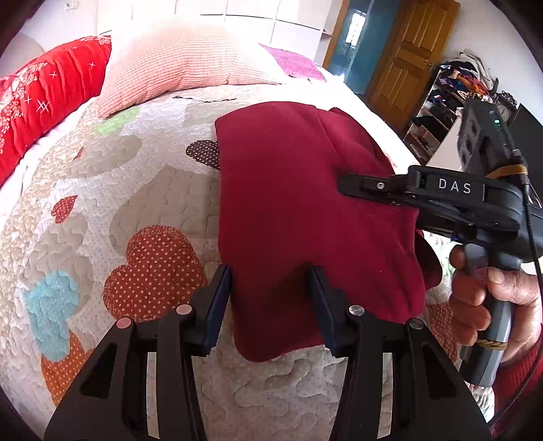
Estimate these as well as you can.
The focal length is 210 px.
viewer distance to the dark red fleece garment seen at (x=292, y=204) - 0.15 meters.
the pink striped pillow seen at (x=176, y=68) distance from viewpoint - 0.26 meters.
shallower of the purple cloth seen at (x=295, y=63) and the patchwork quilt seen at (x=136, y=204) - The patchwork quilt.
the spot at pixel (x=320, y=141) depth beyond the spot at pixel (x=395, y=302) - 0.07 meters.
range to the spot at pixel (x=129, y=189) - 0.19 meters.
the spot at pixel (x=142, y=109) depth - 0.28 meters.
